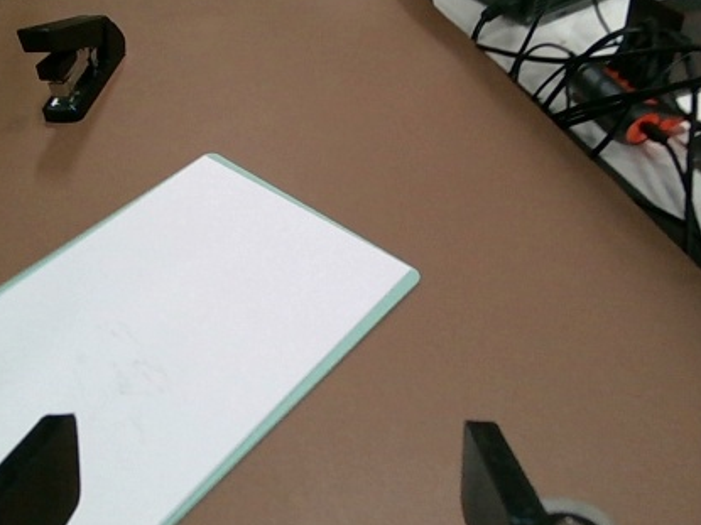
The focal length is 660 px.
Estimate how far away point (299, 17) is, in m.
0.737
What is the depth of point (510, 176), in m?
0.512
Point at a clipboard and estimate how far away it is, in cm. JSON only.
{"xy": [183, 321], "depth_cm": 42.3}
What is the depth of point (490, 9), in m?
0.684
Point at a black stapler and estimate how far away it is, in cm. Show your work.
Location: (85, 46)
Edges: (65, 19), (92, 101)
Span in the image = √((92 − 65)² + (101 − 19)²) = 86 px
Real span ≈ 8.1 cm
Distance = focal length × real span / span in the image = 660 × 8.1 / 86 = 62.2 cm
